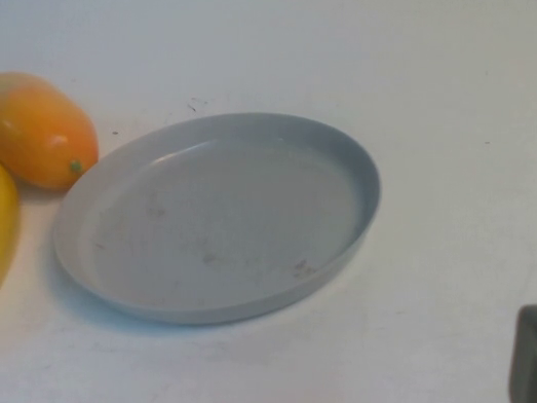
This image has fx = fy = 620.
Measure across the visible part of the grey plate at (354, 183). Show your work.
Physical size ≈ 19.3 cm
Edges: (53, 251), (380, 189)
Size in pixels = √((380 − 53)² + (251 − 189)²) = 333 px
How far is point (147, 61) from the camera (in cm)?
57.9
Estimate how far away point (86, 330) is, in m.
0.332
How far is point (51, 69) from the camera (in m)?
0.582
